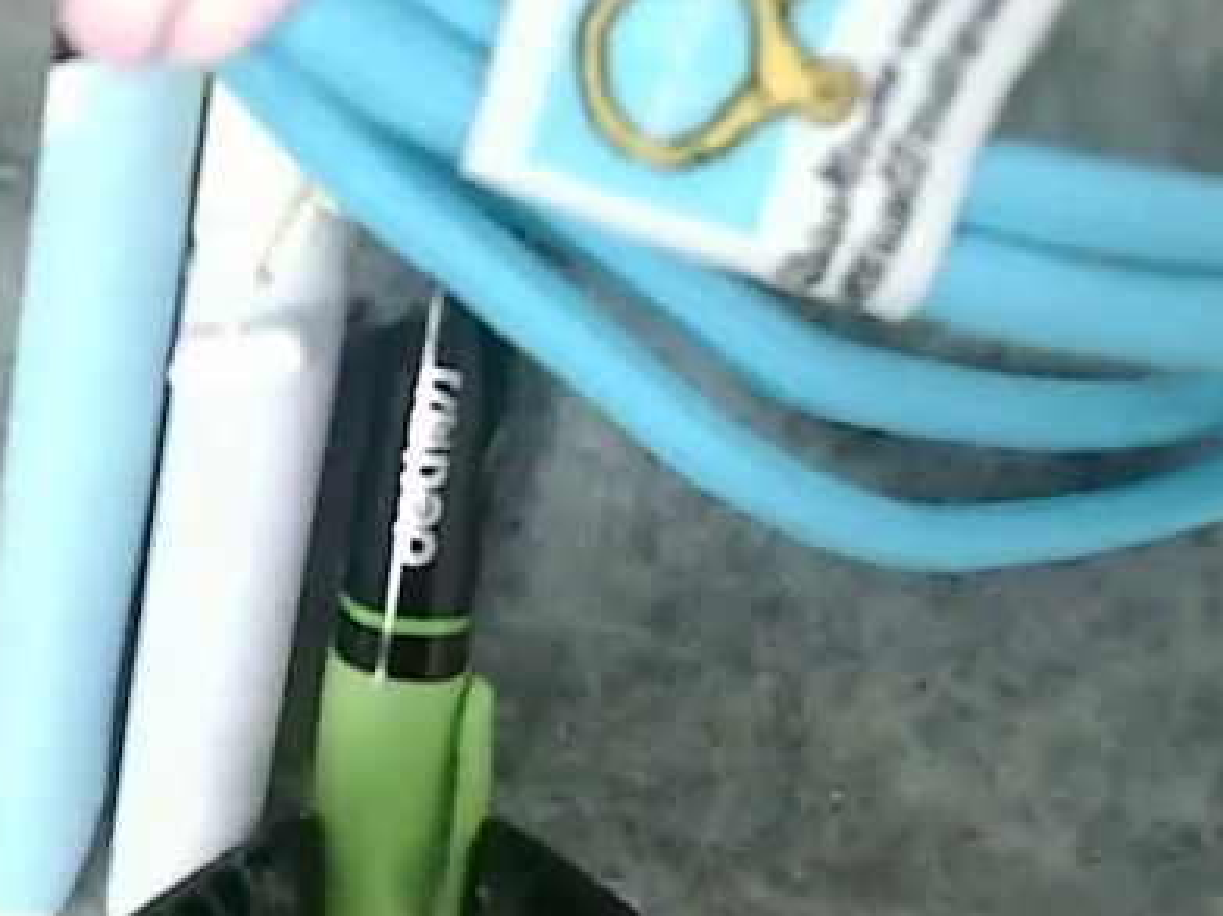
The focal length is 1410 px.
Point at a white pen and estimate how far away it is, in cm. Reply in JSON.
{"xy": [236, 495], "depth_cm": 10.8}
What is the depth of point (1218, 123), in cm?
10.9
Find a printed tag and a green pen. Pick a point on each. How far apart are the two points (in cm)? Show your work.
Printed tag: at (780, 39), depth ≈ 8.6 cm
Green pen: at (395, 683), depth ≈ 11.5 cm
Offset across the image ≈ 4.7 cm
Depth offset = 11.5 − 8.6 = 2.9 cm
Distance = √(offset across the image² + depth offset²) = √(4.7² + 2.9²) = 5.5 cm
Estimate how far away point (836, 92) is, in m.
0.086
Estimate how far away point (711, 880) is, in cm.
13.0
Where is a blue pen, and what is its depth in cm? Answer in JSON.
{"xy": [92, 401], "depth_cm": 10.7}
